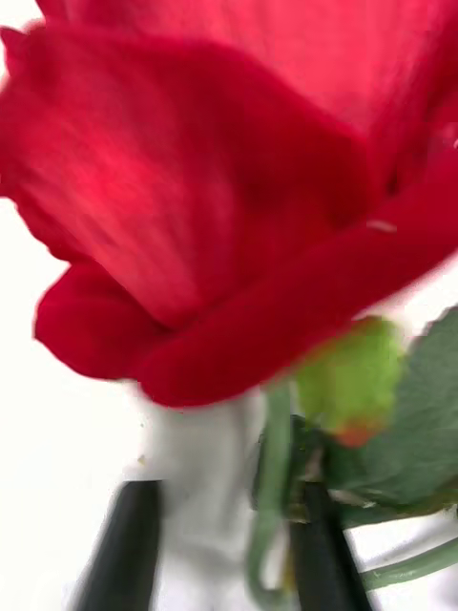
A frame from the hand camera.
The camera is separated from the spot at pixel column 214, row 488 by four inches.
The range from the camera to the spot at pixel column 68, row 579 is four inches.
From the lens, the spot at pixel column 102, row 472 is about four inches away.
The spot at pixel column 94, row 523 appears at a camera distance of four inches.
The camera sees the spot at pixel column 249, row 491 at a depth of four inches.
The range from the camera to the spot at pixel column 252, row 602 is four inches.
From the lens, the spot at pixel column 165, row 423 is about four inches away.
